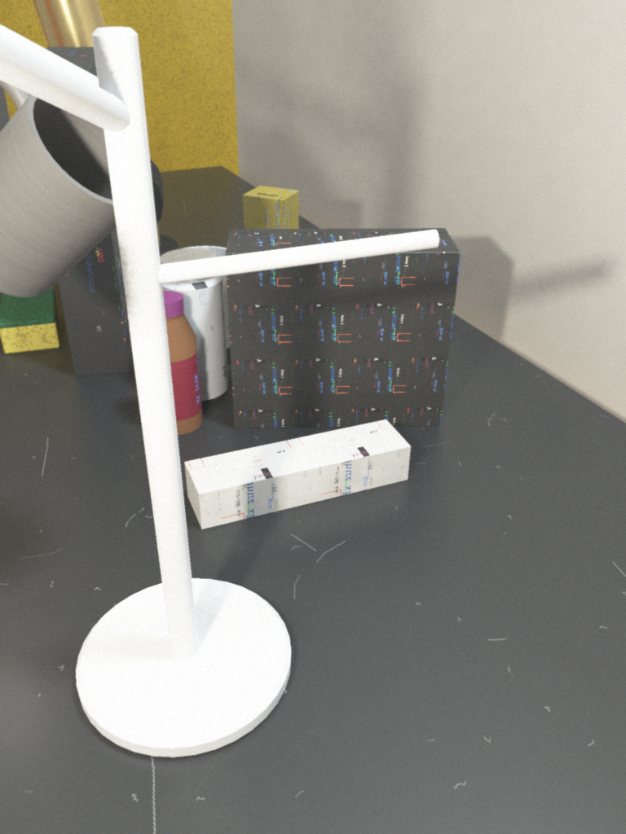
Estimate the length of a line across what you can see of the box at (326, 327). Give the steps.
Physical span ≈ 19.5 cm
Edge pixels: (229, 328), (451, 327)
Span in pixels = √((451 - 229)² + (328 - 327)²) = 222 px
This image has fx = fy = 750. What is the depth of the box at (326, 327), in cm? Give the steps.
Depth = focal length · physical span / span in pixels = 750 · 19.5 / 222 = 65.9 cm
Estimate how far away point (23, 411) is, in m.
0.730
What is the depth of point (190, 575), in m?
0.430
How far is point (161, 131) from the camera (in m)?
2.715
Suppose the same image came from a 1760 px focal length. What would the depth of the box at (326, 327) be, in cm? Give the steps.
Depth = focal length · physical span / span in pixels = 1760 · 19.5 / 222 = 154.6 cm
